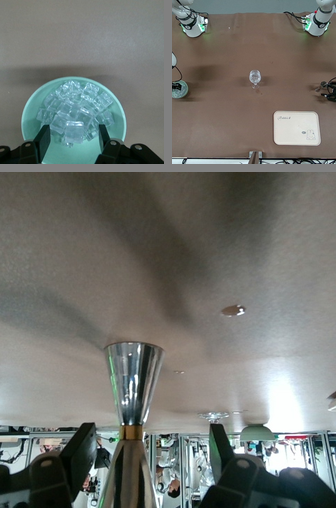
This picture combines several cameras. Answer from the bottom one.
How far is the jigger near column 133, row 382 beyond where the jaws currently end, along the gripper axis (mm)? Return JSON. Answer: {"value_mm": 10}
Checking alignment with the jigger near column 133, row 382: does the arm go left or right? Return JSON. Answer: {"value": "left"}
